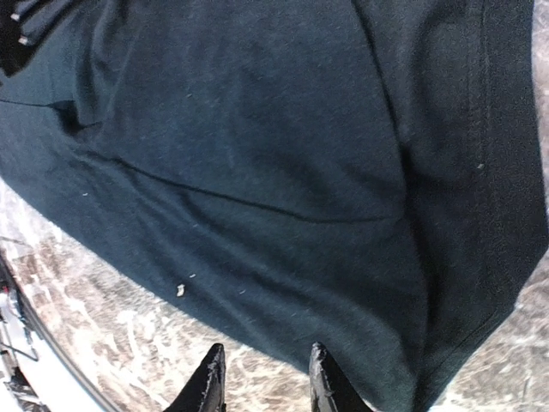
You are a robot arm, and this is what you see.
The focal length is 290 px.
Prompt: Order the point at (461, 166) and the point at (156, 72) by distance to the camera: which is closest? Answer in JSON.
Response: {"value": "point at (461, 166)"}

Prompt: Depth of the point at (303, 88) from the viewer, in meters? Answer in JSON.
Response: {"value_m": 0.109}

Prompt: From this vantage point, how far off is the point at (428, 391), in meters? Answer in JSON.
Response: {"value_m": 0.103}

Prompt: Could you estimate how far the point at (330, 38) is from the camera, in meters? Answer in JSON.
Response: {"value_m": 0.100}

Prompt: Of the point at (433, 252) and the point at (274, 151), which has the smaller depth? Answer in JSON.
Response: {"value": "point at (433, 252)"}

